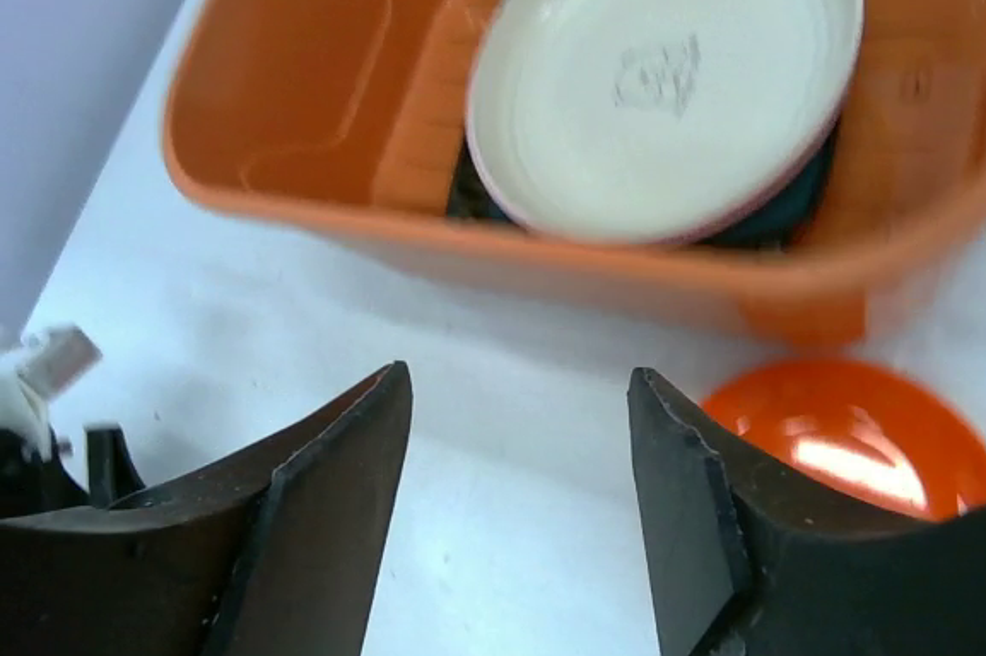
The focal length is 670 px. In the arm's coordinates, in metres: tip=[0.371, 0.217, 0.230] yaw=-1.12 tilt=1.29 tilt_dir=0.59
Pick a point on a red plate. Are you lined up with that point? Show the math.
Red plate: at (855, 436)
Going straight down, the gripper lands at: (723, 484)
Gap right in the image: about 0.063 m
Gap up in the image: about 0.017 m
Image right, in the arm's axes = (cos(yaw), sin(yaw)) = (cos(-1.12), sin(-1.12)) = (0.436, -0.900)
Image up, in the arm's axes = (-sin(yaw), cos(yaw)) = (0.900, 0.436)
Move = gap right * image right + gap up * image up = 0.063 * (0.436, -0.900) + 0.017 * (0.900, 0.436) = (0.043, -0.049) m
New position = tip + move = (0.371, 0.217) + (0.043, -0.049) = (0.414, 0.168) m
Distance to move = sqrt(0.043^2 + (-0.049)^2) = 0.065 m
Lined up (within 0.02 m)? 0.065 >= 0.02, so no
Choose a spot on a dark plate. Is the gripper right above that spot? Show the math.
Dark plate: at (786, 205)
Going straight down, the gripper lands at: (723, 484)
Gap right in the image: about 0.051 m
Gap up in the image: about 0.112 m
Image right, in the arm's axes = (cos(yaw), sin(yaw)) = (cos(-1.12), sin(-1.12)) = (0.436, -0.900)
Image up, in the arm's axes = (-sin(yaw), cos(yaw)) = (0.900, 0.436)
Move = gap right * image right + gap up * image up = 0.051 * (0.436, -0.900) + 0.112 * (0.900, 0.436) = (0.123, 0.003) m
New position = tip + move = (0.371, 0.217) + (0.123, 0.003) = (0.494, 0.220) m
Distance to move = sqrt(0.123^2 + 0.003^2) = 0.123 m
Lined up (within 0.02 m)? 0.123 >= 0.02, so no
